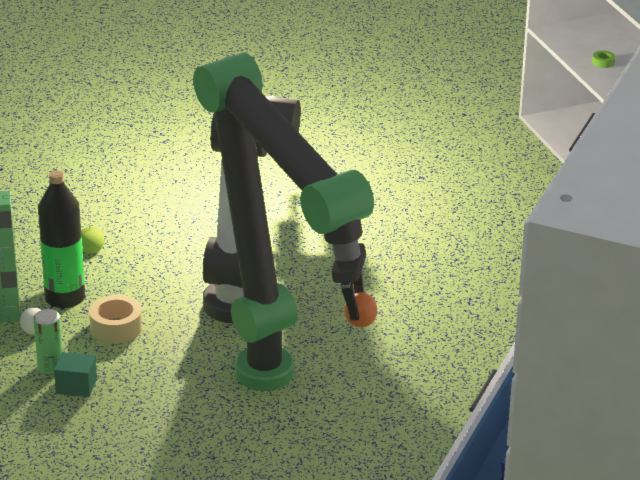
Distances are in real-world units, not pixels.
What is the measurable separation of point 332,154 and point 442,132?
0.296 metres

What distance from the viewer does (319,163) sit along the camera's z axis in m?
3.638

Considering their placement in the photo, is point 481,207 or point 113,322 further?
point 481,207

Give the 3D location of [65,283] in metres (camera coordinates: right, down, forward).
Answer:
(-0.544, 0.093, 4.259)

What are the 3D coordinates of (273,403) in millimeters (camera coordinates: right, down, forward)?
(-94, 330, 4021)

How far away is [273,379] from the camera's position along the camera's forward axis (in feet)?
13.247

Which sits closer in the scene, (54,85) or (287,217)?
(287,217)

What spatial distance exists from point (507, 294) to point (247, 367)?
64.5cm

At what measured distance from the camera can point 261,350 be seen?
4.026m

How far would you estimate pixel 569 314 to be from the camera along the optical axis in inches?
125.61

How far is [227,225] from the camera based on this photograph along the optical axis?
13.728 feet

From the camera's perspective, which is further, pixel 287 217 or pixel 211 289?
pixel 287 217

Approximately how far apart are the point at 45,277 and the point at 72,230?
140mm

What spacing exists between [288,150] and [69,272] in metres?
0.786

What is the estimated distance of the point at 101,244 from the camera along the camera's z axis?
445.3 centimetres

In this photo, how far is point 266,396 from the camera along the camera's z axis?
4040 mm

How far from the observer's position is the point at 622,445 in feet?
10.763
